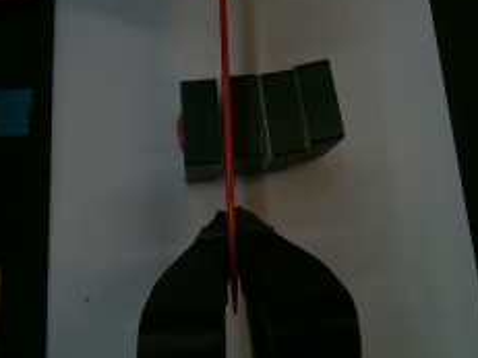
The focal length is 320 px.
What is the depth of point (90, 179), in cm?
21.3
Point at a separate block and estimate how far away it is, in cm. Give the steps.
Pixel: (323, 118)
Edge pixels: (304, 110), (337, 107)
Size in the image = √((337 − 304)² + (110 − 107)²) = 33 px
Real size ≈ 1.8 cm
Distance from the camera = focal length × real size ÷ size in the image = 320 × 1.8 ÷ 33 = 17.5 cm
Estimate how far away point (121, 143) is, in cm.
21.7
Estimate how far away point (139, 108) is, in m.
0.222
